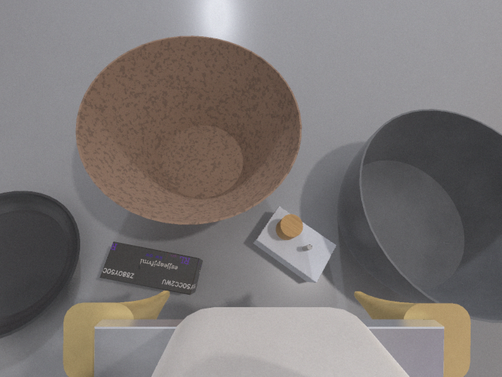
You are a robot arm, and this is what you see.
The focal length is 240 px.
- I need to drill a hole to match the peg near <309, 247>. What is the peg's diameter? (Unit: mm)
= 5
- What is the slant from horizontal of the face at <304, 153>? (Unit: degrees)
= 0
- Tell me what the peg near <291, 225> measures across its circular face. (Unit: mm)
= 23
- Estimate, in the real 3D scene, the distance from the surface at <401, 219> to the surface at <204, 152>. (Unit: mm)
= 263
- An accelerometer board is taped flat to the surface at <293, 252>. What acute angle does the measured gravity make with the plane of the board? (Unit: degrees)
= 90
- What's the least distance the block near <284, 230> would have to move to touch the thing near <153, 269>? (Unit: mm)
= 59
